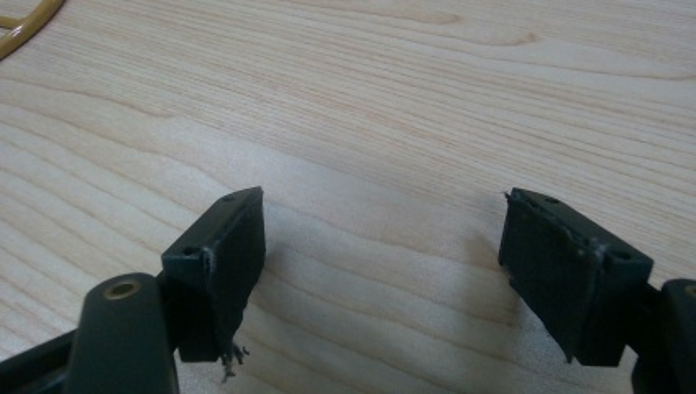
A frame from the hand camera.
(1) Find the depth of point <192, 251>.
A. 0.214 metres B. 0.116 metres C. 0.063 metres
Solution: C
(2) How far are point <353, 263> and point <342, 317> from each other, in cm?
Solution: 1.6 centimetres
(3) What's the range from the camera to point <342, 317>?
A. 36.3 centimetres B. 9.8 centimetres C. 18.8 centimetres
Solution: B
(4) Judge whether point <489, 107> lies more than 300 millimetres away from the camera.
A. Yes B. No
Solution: B
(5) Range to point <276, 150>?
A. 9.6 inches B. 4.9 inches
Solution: B
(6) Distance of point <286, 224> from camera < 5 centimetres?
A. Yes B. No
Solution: B
